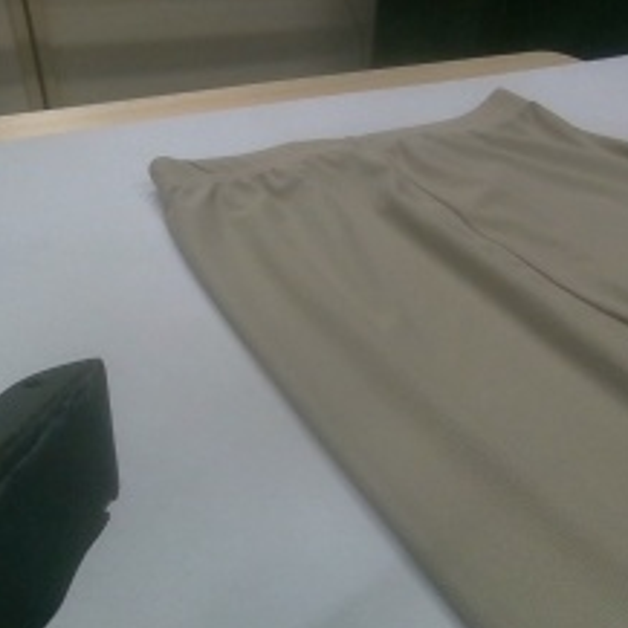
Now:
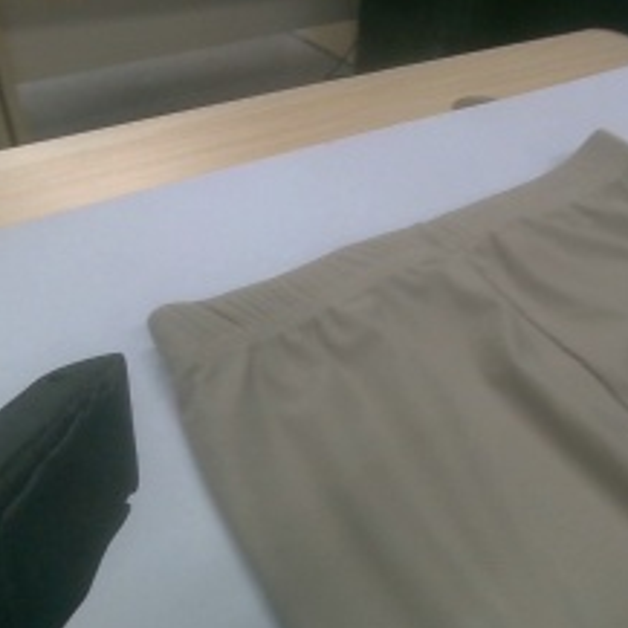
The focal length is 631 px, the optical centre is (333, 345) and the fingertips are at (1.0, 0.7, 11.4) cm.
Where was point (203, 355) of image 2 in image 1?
[182, 182]
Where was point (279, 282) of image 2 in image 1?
[241, 156]
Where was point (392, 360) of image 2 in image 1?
[310, 195]
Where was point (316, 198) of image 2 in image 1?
[277, 120]
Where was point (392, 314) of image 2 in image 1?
[315, 173]
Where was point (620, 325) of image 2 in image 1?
[480, 186]
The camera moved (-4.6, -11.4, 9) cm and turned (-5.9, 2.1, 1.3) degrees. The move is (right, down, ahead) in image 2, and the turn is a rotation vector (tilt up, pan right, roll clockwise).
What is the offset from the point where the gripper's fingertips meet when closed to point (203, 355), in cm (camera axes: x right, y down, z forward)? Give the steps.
In image 1: (182, 182)
Lens distortion: small
With the camera's turn undone = (182, 182) rotated by (5.9, -2.1, -1.3) degrees = (147, 112)
Disparity in y = 112 - 355 = -243 px
Pixels from centre = 112 - 345 = -233 px
Depth = (focal length * move down - pixels from centre * move ahead) / disparity = (631 * (-11.4) - (-233) * 9) / (-243) = (-7193.4 - (-2097)) / (-243) = -5096.4 / (-243) = 21.0 cm
Right of the camera = (x - centre x) * depth / focal length = (203 - 333) * 21.0 / 631 = -4.3 cm
Down from the camera = (y - centre y) * depth / focal length = (355 - 345) * 21.0 / 631 = 0.3 cm
Offset = (right, down, depth) - fingertips = (-4.3, 0.3, 21.0) - (1.0, 0.7, 11.4) = (-5.3, -0.4, 9.6) cm
Would closing now pinch that exact spot? no
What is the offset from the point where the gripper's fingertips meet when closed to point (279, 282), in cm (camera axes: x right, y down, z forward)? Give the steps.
In image 1: (241, 156)
Lens distortion: small
With the camera's turn undone = (241, 156) rotated by (5.9, -2.1, -1.3) degrees = (208, 84)
Disparity in y = 84 - 282 = -198 px
Pixels from centre = 84 - 345 = -261 px
Depth = (focal length * move down - pixels from centre * move ahead) / disparity = (631 * (-11.4) - (-261) * 9) / (-198) = (-7193.4 - (-2349)) / (-198) = -4844.4 / (-198) = 24.5 cm
Right of the camera = (x - centre x) * depth / focal length = (279 - 333) * 24.5 / 631 = -2.1 cm
Down from the camera = (y - centre y) * depth / focal length = (282 - 345) * 24.5 / 631 = -2.4 cm
Offset = (right, down, depth) - fingertips = (-2.1, -2.4, 24.5) - (1.0, 0.7, 11.4) = (-3.1, -3.1, 13.1) cm
Would closing now pinch that exact spot? no
